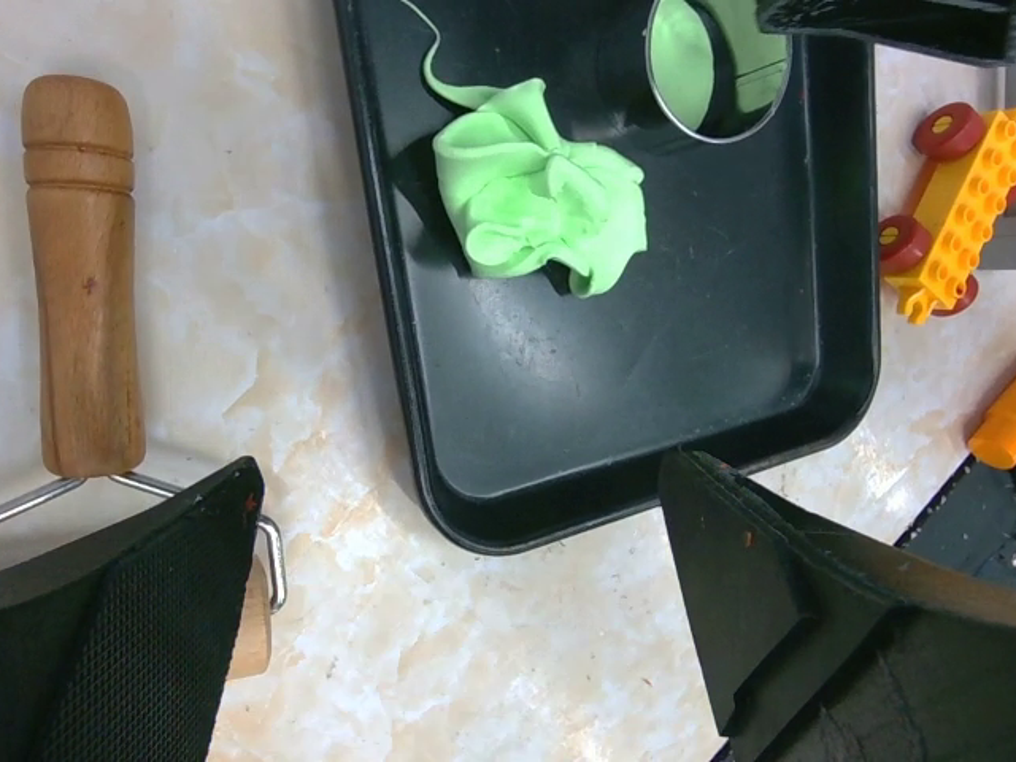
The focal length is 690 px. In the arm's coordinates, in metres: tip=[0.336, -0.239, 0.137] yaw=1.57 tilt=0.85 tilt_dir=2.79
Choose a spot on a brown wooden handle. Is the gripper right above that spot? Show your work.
Brown wooden handle: at (76, 115)
Going straight down, the gripper lands at: (358, 405)
Error right in the picture: about -0.086 m
Error up in the picture: about 0.089 m
Picture right, in the arm's axes = (cos(yaw), sin(yaw)) = (cos(1.57), sin(1.57)) = (0.001, 1.000)
Picture up, in the arm's axes = (-sin(yaw), cos(yaw)) = (-1.000, 0.001)
Move = error right * picture right + error up * picture up = -0.086 * (0.001, 1.000) + 0.089 * (-1.000, 0.001) = (-0.089, -0.086) m
Target = tip + move = (0.336, -0.239) + (-0.089, -0.086) = (0.247, -0.325) m
Length of the move = sqrt((-0.089)^2 + (-0.086)^2) = 0.124 m
Lined up (within 0.02 m)? 0.124 >= 0.02, so no
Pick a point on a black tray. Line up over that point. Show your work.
Black tray: at (716, 357)
Going straight down, the gripper lands at: (358, 405)
Error right in the picture: about 0.171 m
Error up in the picture: about 0.016 m
Picture right, in the arm's axes = (cos(yaw), sin(yaw)) = (cos(1.57), sin(1.57)) = (0.001, 1.000)
Picture up, in the arm's axes = (-sin(yaw), cos(yaw)) = (-1.000, 0.001)
Move = error right * picture right + error up * picture up = 0.171 * (0.001, 1.000) + 0.016 * (-1.000, 0.001) = (-0.016, 0.171) m
Target = tip + move = (0.336, -0.239) + (-0.016, 0.171) = (0.320, -0.068) m
Length of the move = sqrt((-0.016)^2 + 0.171^2) = 0.172 m
Lined up already (within 0.02 m)? 0.172 >= 0.02, so no
